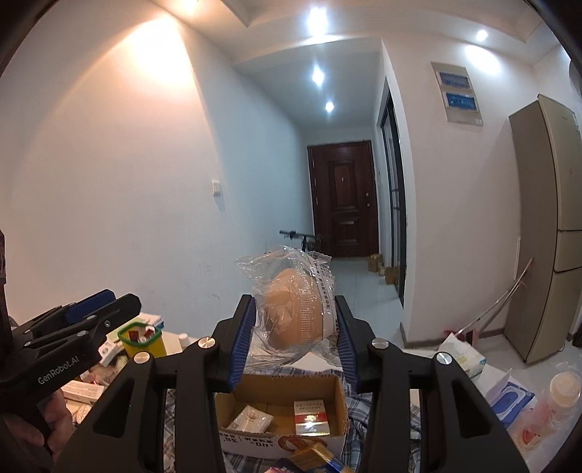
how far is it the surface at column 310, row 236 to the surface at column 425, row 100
My estimate is 5.2ft.

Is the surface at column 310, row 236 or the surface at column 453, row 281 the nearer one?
The surface at column 453, row 281 is in front.

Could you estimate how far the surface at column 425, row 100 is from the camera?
3.5ft from the camera.

